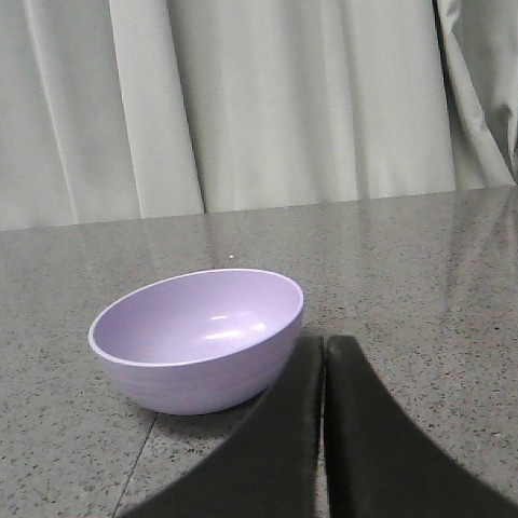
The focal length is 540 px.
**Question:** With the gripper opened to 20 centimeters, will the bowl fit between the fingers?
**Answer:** Yes

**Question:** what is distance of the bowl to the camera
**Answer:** About 38.8 centimeters

